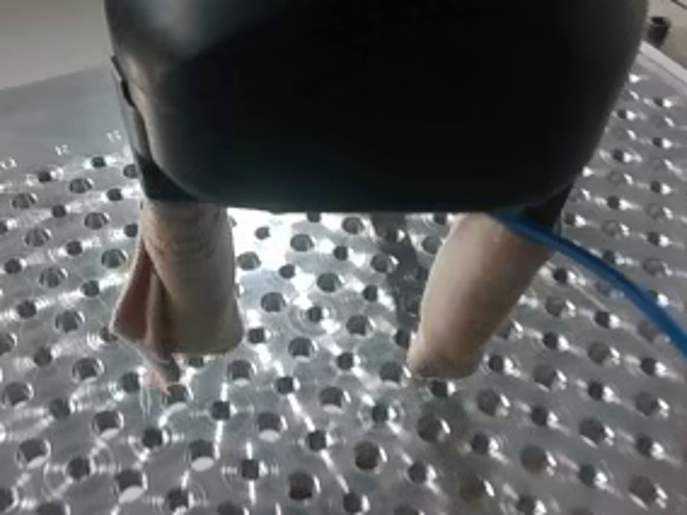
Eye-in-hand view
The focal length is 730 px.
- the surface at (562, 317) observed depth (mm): 234
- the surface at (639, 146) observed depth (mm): 296
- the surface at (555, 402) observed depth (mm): 212
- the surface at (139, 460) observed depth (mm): 190
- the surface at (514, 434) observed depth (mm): 204
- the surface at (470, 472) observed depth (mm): 195
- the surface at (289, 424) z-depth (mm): 201
